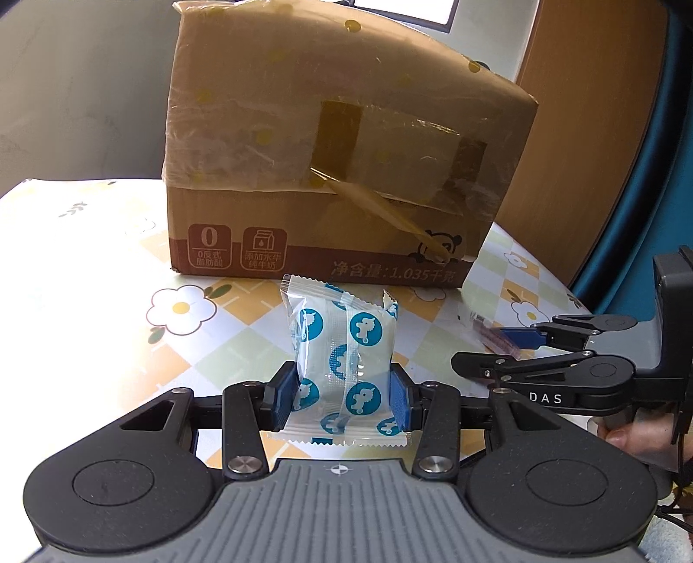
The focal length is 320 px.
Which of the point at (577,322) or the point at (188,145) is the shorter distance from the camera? point at (188,145)
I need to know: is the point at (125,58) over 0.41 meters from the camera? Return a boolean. true
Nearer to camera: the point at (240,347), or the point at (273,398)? point at (273,398)
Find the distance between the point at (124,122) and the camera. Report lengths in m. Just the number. 0.845
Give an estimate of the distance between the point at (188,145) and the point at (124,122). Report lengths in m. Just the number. 1.077
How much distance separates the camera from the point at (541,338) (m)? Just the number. 0.240
